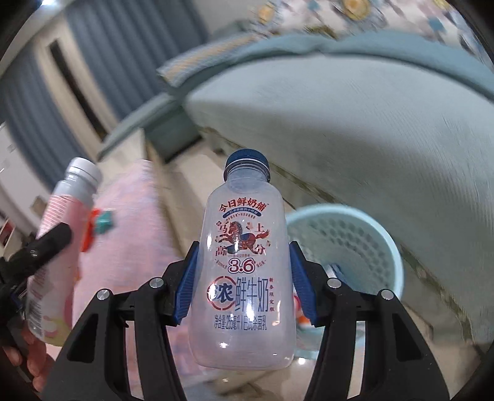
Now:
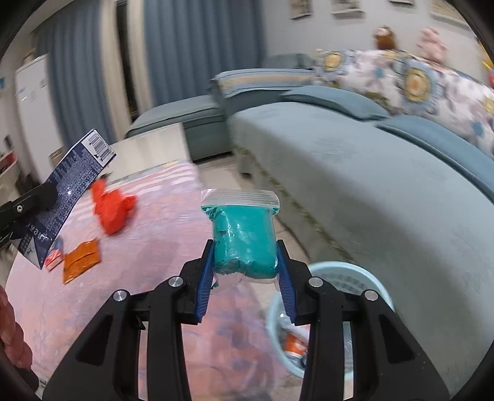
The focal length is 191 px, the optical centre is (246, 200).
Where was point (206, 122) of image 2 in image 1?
[167, 117]
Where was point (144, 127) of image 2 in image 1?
[113, 145]
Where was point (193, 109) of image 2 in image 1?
[151, 109]
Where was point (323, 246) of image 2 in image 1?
[303, 194]
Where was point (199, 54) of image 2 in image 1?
[144, 57]
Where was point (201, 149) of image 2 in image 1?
[172, 144]
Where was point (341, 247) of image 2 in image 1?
[318, 189]
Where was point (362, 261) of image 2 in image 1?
[345, 197]
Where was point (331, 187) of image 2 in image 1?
[281, 128]
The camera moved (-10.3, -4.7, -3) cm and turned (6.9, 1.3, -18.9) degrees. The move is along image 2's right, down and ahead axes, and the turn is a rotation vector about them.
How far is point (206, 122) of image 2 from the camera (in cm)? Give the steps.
In image 1: (167, 117)
Lens distortion: too large to triangulate
Depth ≈ 123.7 cm
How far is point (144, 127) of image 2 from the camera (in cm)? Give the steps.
In image 1: (113, 145)
Lens distortion: too large to triangulate
Depth ≈ 109.5 cm
